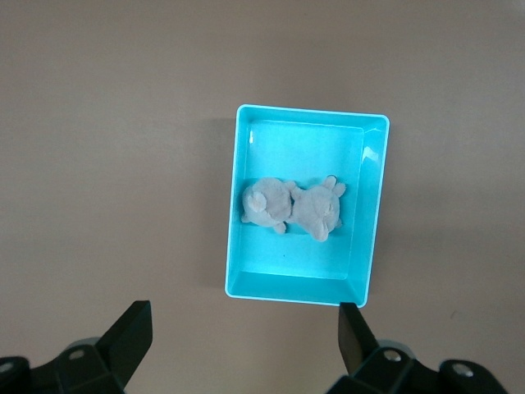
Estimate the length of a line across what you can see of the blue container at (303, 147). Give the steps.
Actual size ≈ 24.5 cm
Edges: (231, 200), (377, 211)
Size in the image = √((377 - 231)² + (211 - 200)²) = 146 px
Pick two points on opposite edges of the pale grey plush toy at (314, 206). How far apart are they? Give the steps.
Actual size ≈ 8.0 cm
Edges: (293, 205), (338, 209)
Size in the image = √((338 - 293)² + (209 - 205)²) = 45 px
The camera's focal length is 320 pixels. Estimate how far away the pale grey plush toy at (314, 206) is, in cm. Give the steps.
Depth = focal length × actual size / size in the image = 320 × 8.0 / 45 = 56.9 cm
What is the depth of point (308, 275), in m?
0.638
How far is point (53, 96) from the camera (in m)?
0.604
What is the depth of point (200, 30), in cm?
58.4
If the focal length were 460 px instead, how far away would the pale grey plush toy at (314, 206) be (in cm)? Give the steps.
Depth = focal length × actual size / size in the image = 460 × 8.0 / 45 = 81.8 cm
